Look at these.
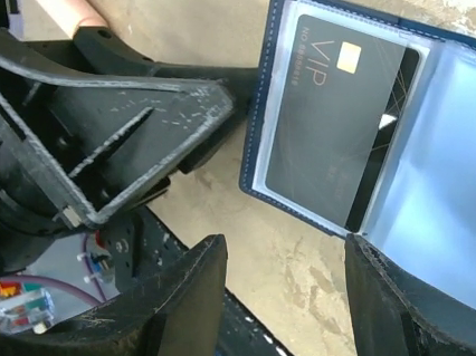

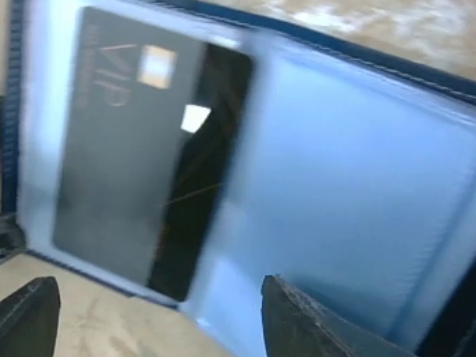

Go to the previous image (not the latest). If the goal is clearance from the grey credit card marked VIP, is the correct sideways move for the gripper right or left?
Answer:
left
